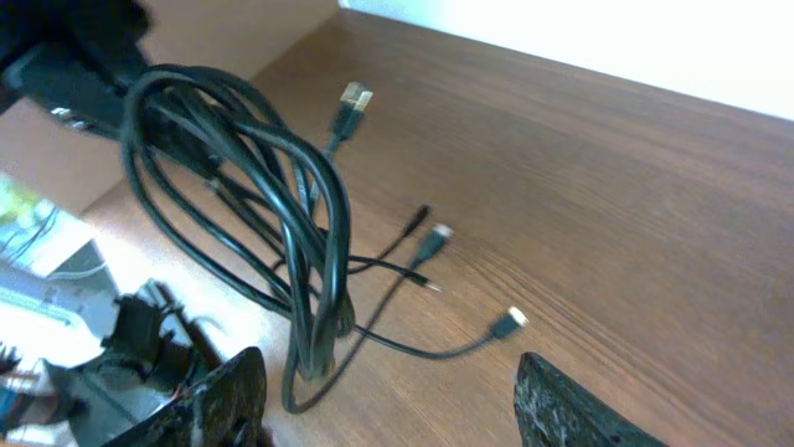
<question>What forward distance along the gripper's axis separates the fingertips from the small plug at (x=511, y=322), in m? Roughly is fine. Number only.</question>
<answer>0.31</answer>
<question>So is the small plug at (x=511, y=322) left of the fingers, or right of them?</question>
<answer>right</answer>
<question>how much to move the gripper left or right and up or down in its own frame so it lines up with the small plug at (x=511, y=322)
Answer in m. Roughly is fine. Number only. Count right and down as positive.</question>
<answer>[0.14, 0.23]</answer>
